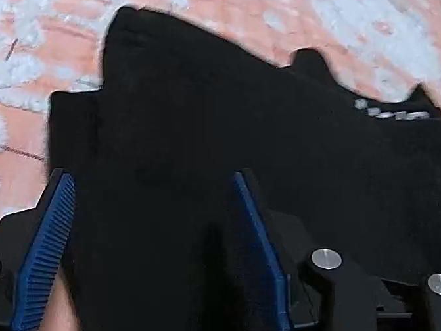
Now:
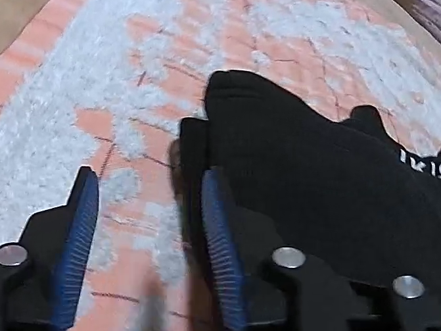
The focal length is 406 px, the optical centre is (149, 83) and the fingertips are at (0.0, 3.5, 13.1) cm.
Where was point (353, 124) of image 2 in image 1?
[299, 70]
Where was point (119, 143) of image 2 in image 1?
out of view
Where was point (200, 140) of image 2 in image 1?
[82, 118]
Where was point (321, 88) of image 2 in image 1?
[256, 28]
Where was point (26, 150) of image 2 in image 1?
out of view
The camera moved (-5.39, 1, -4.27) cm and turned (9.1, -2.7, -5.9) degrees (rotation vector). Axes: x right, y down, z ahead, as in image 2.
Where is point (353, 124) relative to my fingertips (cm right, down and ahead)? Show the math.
Match in image 1: (299, 70)
Lens distortion: too large to triangulate
Estimated depth ≈ 26.0 cm
Right of the camera ≈ 14.4 cm
Down from the camera ≈ 2.8 cm
From the fingertips = (right, down, depth) - fingertips = (14.4, 2.8, 26.0) - (0.0, 3.5, 13.1) = (14.4, -0.7, 12.9) cm
Between the fingers? no
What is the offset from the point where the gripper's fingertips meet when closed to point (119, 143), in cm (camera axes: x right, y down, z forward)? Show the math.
Match in image 1: out of view, so can't triangulate
Estimated depth ≈ 20.0 cm
Right of the camera = (x - centre x) * depth / focal length = (119 - 149) * 20.0 / 406 = -1.5 cm
Down from the camera = (y - centre y) * depth / focal length = (143 - 83) * 20.0 / 406 = 3.0 cm
From the fingertips = (right, down, depth) - fingertips = (-1.5, 3.0, 20.0) - (0.0, 3.5, 13.1) = (-1.5, -0.5, 6.9) cm
Between the fingers? no
